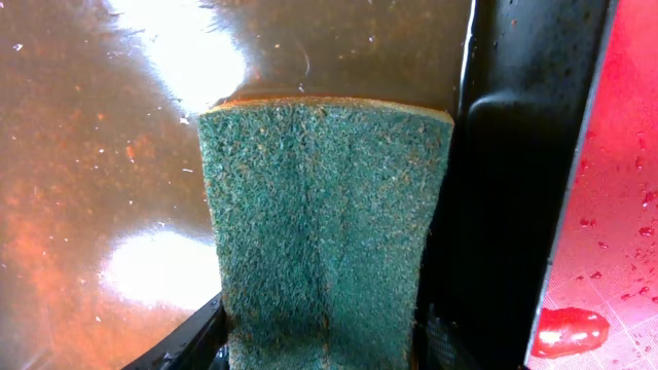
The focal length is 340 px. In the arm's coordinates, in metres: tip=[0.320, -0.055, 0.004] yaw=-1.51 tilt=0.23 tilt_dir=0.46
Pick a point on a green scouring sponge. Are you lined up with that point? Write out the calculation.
Green scouring sponge: at (324, 226)
Where the gripper would land: (327, 304)
Gap right in the picture ≈ 0.001 m
Gap up in the picture ≈ 0.027 m
Picture right, in the arm's axes = (cos(yaw), sin(yaw)) = (cos(-1.51), sin(-1.51)) = (0.061, -0.998)
Picture up, in the arm's axes = (-sin(yaw), cos(yaw)) = (0.998, 0.061)
Move = gap right * picture right + gap up * picture up = 0.001 * (0.061, -0.998) + 0.027 * (0.998, 0.061) = (0.027, 0.001) m
Goal = tip + move = (0.320, -0.055) + (0.027, 0.001) = (0.347, -0.054) m
Length of the move = sqrt(0.027^2 + 0.001^2) = 0.027 m
Lined up (within 0.02 m)? 0.027 >= 0.02, so no
